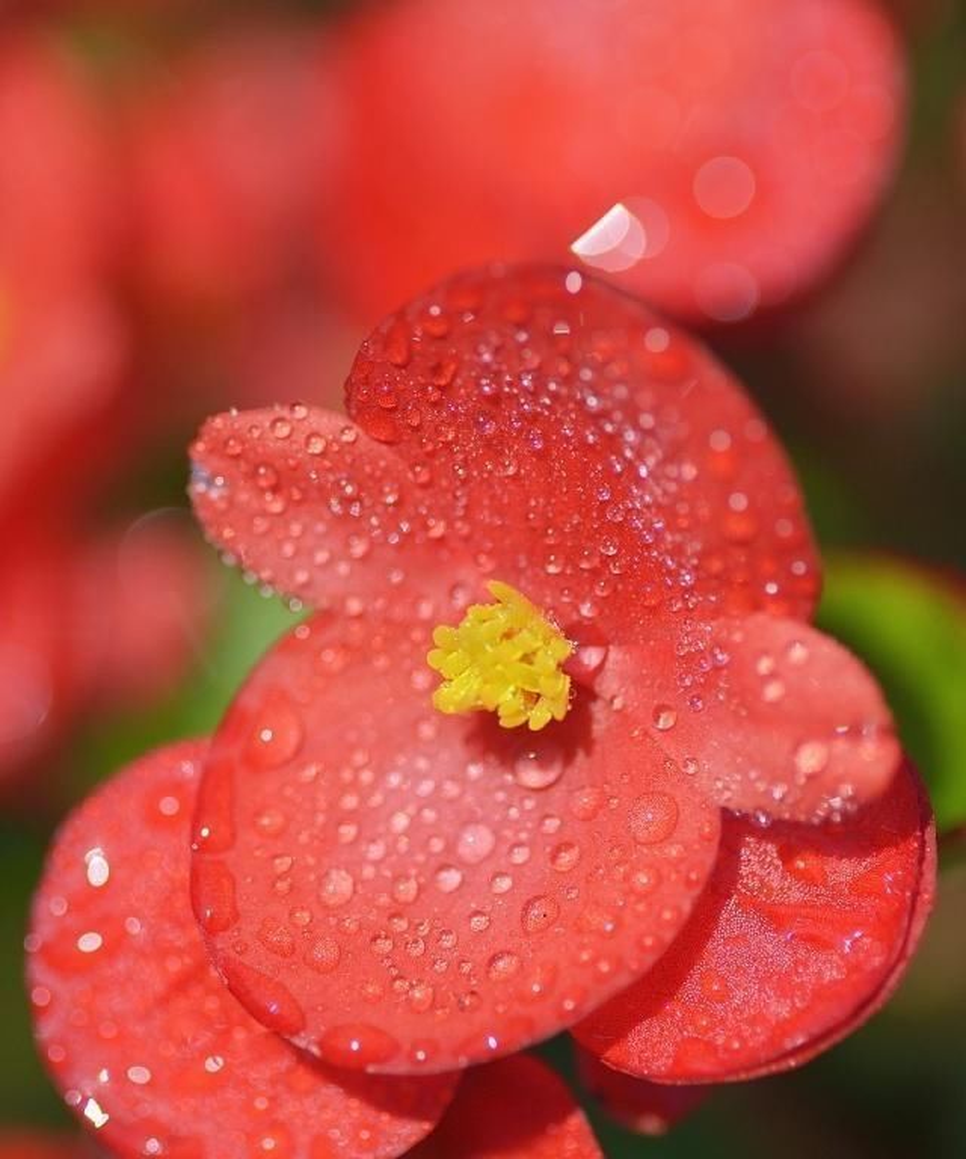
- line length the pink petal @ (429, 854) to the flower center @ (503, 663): 0.3 inches
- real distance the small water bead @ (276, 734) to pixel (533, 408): 0.6 inches
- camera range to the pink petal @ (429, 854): 2.8 inches
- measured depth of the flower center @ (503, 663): 2.8 inches
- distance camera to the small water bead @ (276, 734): 2.9 inches
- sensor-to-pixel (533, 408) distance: 2.7 inches
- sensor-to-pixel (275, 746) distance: 2.9 inches
